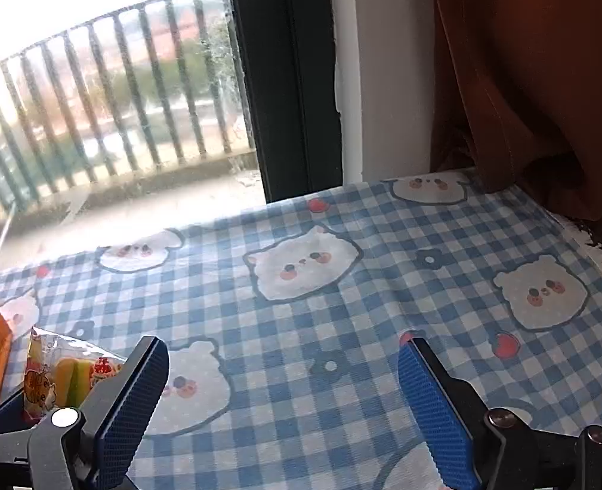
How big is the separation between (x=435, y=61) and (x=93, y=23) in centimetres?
46.8

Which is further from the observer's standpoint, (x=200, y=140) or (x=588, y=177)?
(x=200, y=140)

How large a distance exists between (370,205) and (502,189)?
165 millimetres

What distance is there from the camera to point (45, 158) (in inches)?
19.59

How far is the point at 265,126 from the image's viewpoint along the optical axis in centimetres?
54.3

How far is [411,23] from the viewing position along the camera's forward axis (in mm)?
350

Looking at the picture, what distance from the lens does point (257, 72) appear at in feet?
1.594

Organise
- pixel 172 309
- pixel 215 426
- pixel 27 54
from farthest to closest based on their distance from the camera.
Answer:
1. pixel 27 54
2. pixel 172 309
3. pixel 215 426

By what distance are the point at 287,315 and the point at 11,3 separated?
585 mm

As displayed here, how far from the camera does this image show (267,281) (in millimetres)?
325

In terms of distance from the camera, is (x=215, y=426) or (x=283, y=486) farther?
(x=215, y=426)

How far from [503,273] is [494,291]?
26 millimetres

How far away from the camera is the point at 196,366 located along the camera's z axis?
0.264 meters

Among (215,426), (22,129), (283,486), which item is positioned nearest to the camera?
(283,486)

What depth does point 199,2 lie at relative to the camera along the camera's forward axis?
1.379 ft

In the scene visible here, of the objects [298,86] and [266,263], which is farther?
[298,86]

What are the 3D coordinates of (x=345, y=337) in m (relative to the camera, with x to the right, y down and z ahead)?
(0.034, 0.070, 0.274)

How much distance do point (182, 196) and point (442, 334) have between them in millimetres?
496

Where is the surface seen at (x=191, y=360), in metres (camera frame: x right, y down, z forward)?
(-0.085, 0.090, 0.268)

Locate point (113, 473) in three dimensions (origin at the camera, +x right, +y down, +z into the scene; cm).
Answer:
(-4.3, 5.3, 6.5)

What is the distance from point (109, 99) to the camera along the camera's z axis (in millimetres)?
476

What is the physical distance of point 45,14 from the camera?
0.356 meters

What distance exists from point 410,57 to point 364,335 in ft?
1.041
